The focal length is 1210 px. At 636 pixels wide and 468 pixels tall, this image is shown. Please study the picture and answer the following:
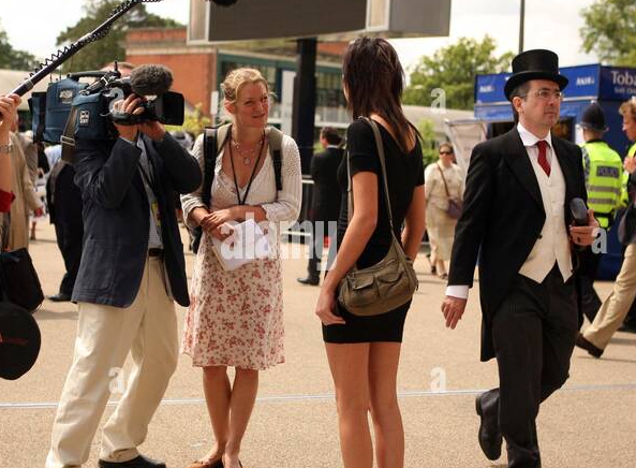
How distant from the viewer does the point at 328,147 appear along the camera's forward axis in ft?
44.7

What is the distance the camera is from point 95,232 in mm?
5395

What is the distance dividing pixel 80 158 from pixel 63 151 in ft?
1.33

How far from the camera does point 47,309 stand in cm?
1239

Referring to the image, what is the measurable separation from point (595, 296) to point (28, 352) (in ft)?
12.5

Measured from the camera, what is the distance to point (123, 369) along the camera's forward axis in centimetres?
662

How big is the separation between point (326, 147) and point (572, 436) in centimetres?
719

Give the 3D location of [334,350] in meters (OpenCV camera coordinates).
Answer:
(0.06, 0.45, 4.64)

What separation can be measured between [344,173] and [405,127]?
349 mm

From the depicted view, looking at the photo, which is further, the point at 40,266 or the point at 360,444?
the point at 40,266

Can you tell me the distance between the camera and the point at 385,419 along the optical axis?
466cm

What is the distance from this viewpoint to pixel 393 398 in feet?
15.4

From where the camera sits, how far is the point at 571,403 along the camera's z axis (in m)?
8.27

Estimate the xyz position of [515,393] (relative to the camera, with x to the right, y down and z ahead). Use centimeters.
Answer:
(94, 76, 578)

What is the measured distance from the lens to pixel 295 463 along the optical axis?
6.39 metres

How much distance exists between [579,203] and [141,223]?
82.3 inches

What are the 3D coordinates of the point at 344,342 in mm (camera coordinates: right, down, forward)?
(102, 414, 4604)

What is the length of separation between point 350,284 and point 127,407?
77.4 inches

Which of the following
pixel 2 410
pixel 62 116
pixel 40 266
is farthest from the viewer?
pixel 40 266

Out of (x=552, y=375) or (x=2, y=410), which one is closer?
(x=552, y=375)

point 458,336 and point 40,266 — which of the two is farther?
point 40,266

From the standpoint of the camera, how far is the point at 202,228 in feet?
19.4

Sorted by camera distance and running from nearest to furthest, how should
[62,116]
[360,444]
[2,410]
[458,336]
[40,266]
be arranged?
1. [360,444]
2. [62,116]
3. [2,410]
4. [458,336]
5. [40,266]
